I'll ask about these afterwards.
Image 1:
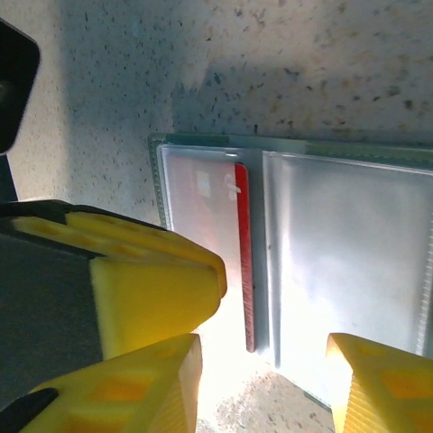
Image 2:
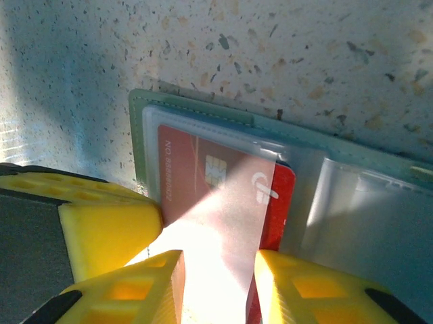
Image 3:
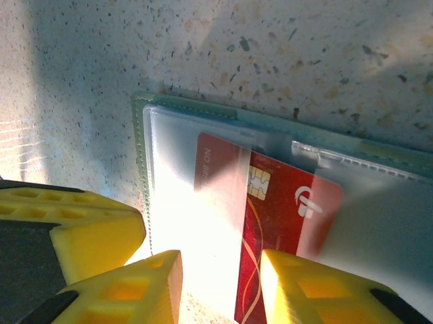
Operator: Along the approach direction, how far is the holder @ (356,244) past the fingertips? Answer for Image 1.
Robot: 0.026 meters.
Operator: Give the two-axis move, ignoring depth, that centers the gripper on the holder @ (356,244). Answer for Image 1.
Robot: 0.029 meters to the right, 0.018 meters up.
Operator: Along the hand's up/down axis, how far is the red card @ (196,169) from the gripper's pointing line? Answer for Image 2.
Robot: 0.026 meters up.
